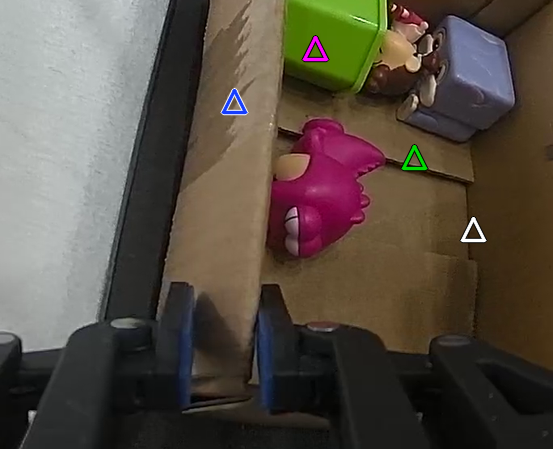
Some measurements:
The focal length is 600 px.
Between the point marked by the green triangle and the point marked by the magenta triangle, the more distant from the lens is the point marked by the green triangle.
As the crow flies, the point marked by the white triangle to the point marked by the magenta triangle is 121 millimeters.
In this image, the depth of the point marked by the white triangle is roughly 291 millimeters.
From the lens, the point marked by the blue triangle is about 179 millimeters away.
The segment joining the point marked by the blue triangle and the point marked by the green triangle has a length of 137 millimeters.
